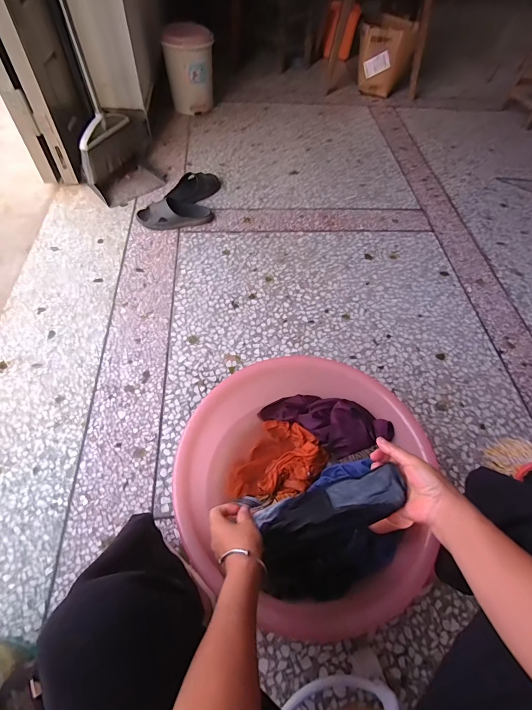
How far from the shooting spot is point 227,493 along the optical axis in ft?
2.505

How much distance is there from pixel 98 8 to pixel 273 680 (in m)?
2.149

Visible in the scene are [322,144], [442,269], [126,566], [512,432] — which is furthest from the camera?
[322,144]

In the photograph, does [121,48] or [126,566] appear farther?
[121,48]

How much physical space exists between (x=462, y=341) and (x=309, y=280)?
52.8 cm

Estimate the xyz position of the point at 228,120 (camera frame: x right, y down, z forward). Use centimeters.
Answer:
(-20.5, -128.2, 190.0)

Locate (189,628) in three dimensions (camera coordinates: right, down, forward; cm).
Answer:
(-8.8, 31.3, 39.8)

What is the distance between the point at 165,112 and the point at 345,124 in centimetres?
99.2

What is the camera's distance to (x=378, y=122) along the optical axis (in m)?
2.009

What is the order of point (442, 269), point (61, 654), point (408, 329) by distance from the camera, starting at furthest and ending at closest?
point (442, 269) > point (408, 329) > point (61, 654)

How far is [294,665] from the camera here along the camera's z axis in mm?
641

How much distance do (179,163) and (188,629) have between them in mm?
1727

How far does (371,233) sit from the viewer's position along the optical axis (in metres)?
1.381

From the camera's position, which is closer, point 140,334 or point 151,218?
point 140,334

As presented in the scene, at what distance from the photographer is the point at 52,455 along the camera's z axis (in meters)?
0.823

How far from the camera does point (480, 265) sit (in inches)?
51.53

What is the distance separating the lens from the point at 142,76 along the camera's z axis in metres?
1.514

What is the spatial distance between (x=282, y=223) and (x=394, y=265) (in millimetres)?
461

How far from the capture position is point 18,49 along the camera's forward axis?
109.6cm

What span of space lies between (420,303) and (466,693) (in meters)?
1.013

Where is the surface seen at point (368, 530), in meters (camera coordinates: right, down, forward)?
(0.197, 0.336, 0.665)

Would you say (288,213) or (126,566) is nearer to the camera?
(126,566)

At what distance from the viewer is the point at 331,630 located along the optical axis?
0.560 meters
